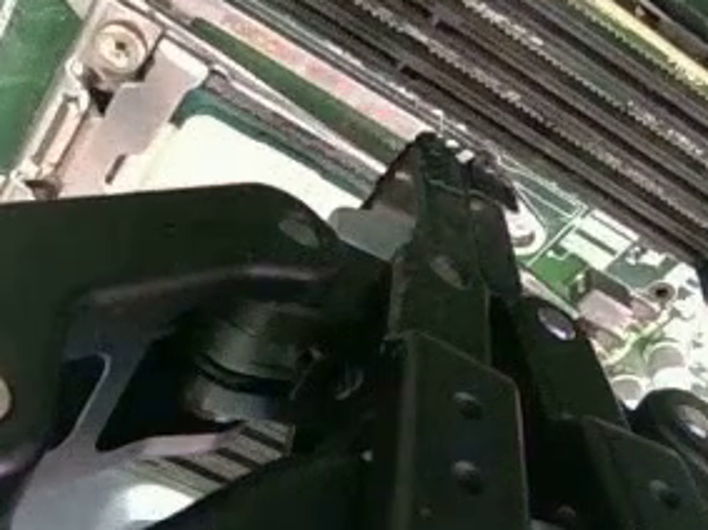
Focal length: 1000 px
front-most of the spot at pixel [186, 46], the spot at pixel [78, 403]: the spot at pixel [78, 403]
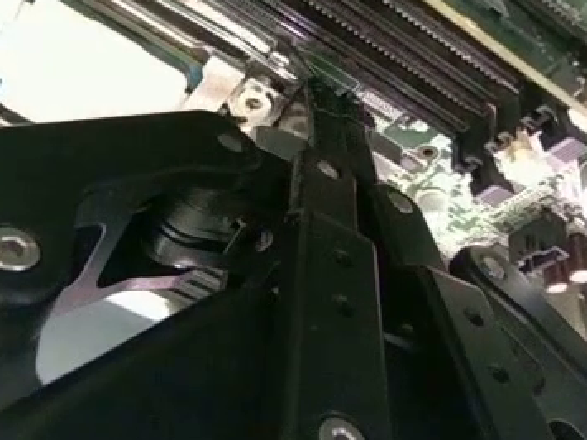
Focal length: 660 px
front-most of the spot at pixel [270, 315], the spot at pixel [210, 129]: the spot at pixel [270, 315]
